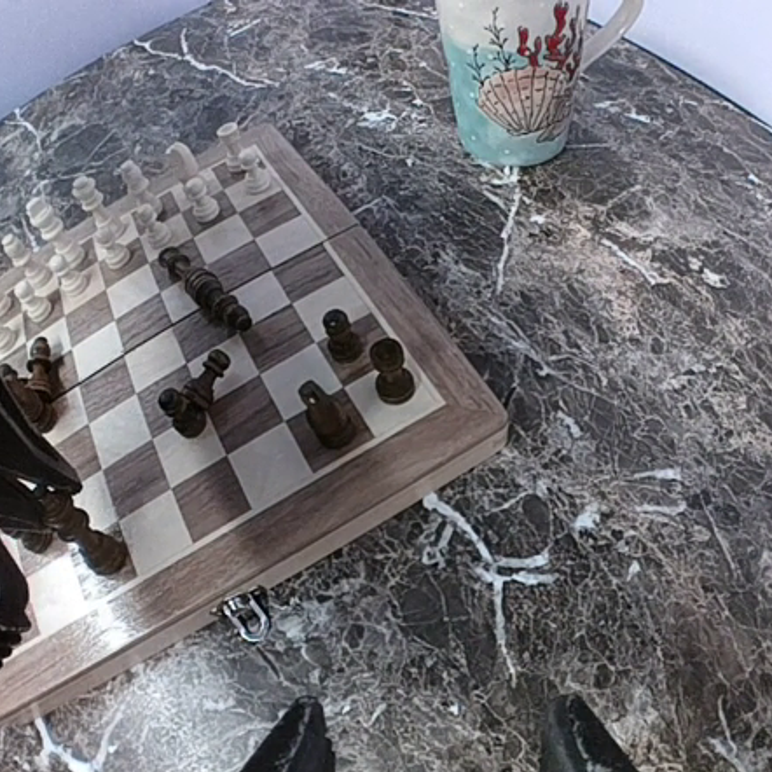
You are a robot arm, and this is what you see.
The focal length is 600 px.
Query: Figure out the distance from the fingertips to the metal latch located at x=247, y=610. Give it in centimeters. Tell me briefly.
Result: Roughly 17.2 centimeters.
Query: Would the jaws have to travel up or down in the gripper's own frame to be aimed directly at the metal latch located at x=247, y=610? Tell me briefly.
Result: You'd move down.
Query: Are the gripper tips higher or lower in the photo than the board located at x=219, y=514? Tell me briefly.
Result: The gripper tips are lower in the photo.
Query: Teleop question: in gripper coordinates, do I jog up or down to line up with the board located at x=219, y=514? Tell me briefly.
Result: Move the gripper down.
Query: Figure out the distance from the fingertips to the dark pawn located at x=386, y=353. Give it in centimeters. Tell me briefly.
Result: Roughly 16.8 centimeters.
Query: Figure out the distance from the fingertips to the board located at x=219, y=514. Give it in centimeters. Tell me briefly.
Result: Roughly 17.8 centimeters.
